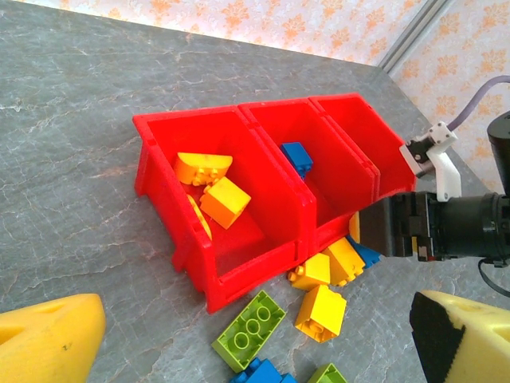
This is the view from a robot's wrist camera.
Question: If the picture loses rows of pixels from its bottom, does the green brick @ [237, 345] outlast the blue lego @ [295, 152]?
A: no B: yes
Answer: A

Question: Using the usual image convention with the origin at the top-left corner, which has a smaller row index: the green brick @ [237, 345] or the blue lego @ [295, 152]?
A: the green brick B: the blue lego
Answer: B

